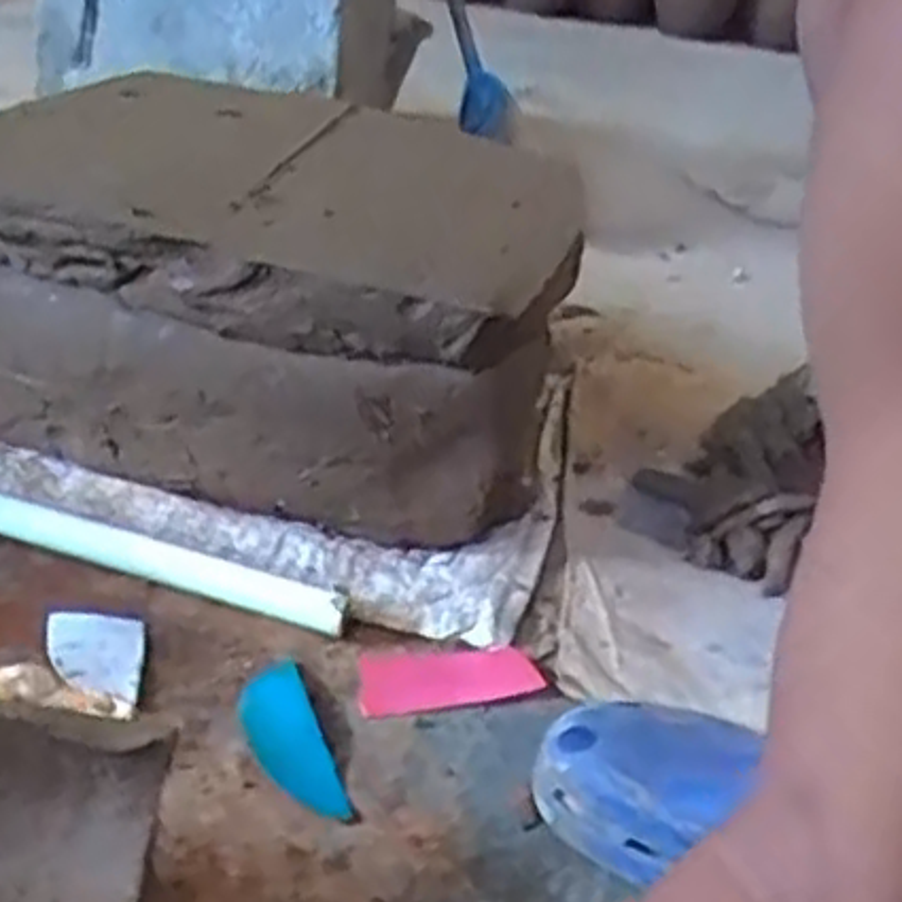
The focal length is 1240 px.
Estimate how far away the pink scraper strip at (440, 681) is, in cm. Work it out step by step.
Endpoints: (357, 689), (545, 678)
Physical size ≈ 10.7 cm
Size in pixels = √((545 - 357)² + (689 - 678)²) = 188 px
Depth = focal length · physical size / size in pixels = 1240 · 10.7 / 188 = 70.6 cm
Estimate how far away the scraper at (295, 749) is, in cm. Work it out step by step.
Endpoints: (278, 661), (341, 821)
Physical size ≈ 9.0 cm
Size in pixels = √((341 - 278)² + (821 - 661)²) = 172 px
Depth = focal length · physical size / size in pixels = 1240 · 9.0 / 172 = 64.9 cm
